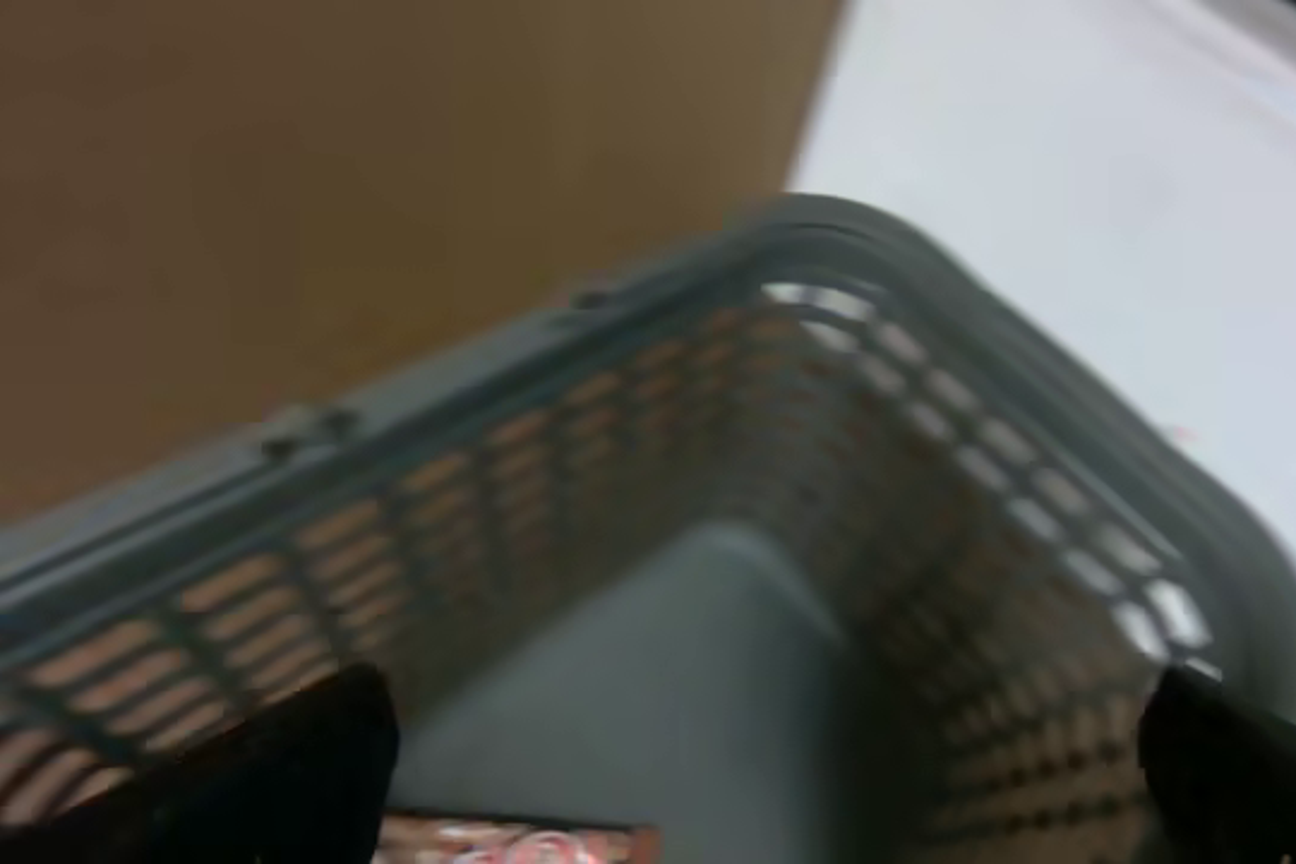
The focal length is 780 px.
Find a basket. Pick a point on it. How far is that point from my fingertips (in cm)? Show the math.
Where the fingertips would meet: at (758, 709), depth ≈ 9.5 cm
Basket: at (769, 562), depth ≈ 53.5 cm
Forward = object depth − fingertip depth = 53.5 − 9.5 = 44.0 cm
Right of the fingertips ≈ 0.3 cm
Down from the fingertips ≈ 5.5 cm
Distance = √(forward² + right² + down²) = √(44.0² + 0.3² + 5.5²) = 44.3 cm
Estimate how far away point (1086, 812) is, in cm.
33.6
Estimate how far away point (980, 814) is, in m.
0.414
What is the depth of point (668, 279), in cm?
32.6
